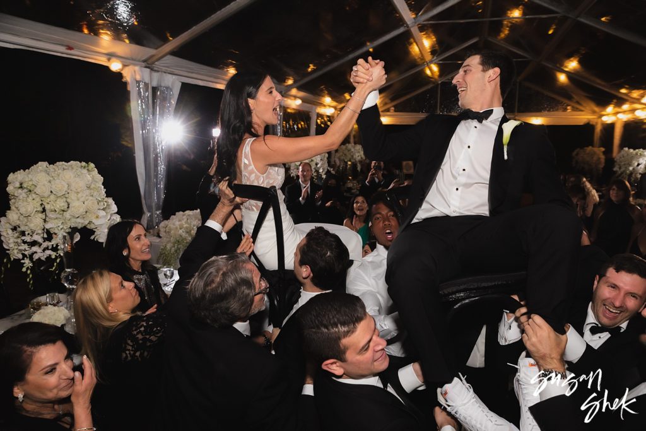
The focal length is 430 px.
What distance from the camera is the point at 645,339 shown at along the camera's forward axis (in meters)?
1.89

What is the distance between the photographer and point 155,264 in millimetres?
4836

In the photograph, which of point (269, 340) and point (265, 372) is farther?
point (269, 340)

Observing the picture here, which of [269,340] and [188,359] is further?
[269,340]

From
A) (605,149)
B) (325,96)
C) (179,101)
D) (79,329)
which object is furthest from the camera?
(605,149)

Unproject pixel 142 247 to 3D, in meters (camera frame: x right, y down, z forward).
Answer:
(-1.40, 0.25, 3.36)

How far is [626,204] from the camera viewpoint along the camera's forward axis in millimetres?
5539

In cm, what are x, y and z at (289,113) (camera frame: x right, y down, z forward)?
(-76, -228, 969)

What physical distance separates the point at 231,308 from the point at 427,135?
127 centimetres

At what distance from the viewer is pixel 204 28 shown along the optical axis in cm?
525

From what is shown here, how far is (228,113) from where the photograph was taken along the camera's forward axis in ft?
8.43

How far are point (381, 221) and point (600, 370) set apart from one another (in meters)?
2.02

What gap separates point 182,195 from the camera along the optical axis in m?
7.92

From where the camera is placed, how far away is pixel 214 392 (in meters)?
1.74

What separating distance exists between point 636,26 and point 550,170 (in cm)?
670

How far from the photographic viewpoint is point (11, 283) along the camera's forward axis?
5316 mm

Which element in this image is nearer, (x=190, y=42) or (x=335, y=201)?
(x=190, y=42)

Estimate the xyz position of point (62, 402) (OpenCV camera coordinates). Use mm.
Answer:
(-1259, 901, 2086)

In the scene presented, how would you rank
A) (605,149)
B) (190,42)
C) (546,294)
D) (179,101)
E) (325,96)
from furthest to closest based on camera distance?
(605,149) → (325,96) → (179,101) → (190,42) → (546,294)

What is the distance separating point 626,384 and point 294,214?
488cm

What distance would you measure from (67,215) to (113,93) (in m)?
4.39

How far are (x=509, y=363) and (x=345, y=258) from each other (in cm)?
99

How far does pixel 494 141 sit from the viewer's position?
6.77ft
